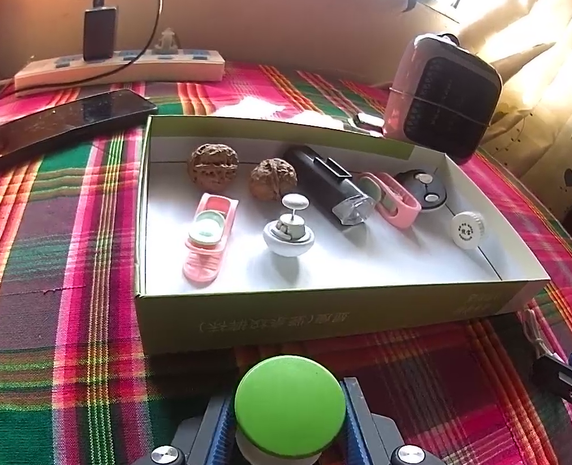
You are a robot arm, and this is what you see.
Guess how far the dark phone at (60, 124) is from the lens.
a. 0.039 meters
b. 0.224 meters
c. 0.070 meters
d. 0.125 meters
b
How far from the black charger at (100, 33) is the pink case at (209, 237)?
a. 0.344 meters
b. 0.514 meters
a
Determine the distance from the shallow green-and-white box at (331, 311) to the point at (69, 302).
a. 0.167 meters
b. 0.249 meters
c. 0.112 meters
c
Say the depth of the shallow green-and-white box at (331, 311).
a. 0.080 meters
b. 0.203 meters
c. 0.324 meters
d. 0.128 meters
d
What is the distance between the black light at (331, 186) and the point at (200, 169), measured point to point?
a. 0.046 meters
b. 0.077 meters
c. 0.129 meters
d. 0.028 meters
b
Estimate the distance from the camera to the pink case at (209, 237).
a. 0.144 meters
b. 0.230 meters
c. 0.367 meters
a
Compute the depth of the black light at (331, 186) in camera coordinates.
a. 0.210 meters
b. 0.433 meters
c. 0.302 meters
d. 0.146 meters
a
